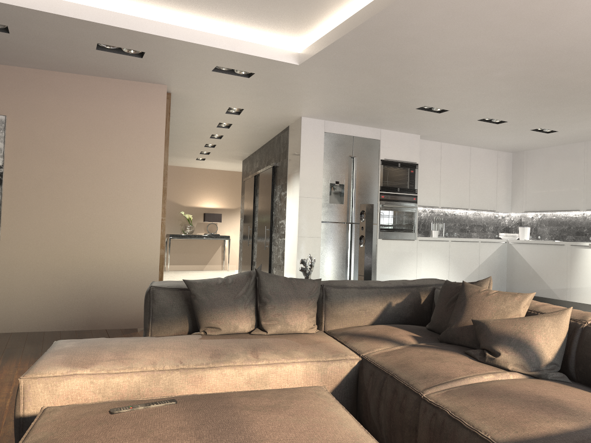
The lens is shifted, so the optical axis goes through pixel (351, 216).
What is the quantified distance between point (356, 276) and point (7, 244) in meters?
3.96

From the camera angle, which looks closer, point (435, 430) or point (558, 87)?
point (435, 430)

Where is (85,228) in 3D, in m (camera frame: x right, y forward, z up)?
(-2.61, 4.97, -0.11)

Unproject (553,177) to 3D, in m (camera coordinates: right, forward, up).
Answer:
(3.19, 8.01, 0.61)

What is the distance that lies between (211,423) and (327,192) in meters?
5.24

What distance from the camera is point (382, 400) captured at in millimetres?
2364

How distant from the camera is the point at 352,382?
2.63 metres

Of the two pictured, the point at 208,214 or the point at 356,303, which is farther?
the point at 208,214

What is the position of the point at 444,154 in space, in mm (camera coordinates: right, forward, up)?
(1463, 8003, 980)

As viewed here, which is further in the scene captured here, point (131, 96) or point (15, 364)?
point (131, 96)

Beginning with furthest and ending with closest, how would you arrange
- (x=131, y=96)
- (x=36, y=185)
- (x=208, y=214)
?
(x=208, y=214)
(x=131, y=96)
(x=36, y=185)

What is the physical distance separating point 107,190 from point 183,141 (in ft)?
12.3

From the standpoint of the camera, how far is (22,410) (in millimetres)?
2136

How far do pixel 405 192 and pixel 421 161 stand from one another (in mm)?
744

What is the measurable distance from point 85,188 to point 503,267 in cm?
615

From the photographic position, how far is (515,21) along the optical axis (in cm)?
345

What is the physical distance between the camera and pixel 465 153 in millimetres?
8232

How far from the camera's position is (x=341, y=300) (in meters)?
3.38

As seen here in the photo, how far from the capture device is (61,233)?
490 centimetres

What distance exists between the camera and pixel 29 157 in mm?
4815

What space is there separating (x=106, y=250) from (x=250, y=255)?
14.2 ft

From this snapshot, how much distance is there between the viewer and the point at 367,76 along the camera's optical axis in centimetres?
475

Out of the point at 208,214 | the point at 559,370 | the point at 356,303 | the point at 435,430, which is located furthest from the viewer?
the point at 208,214
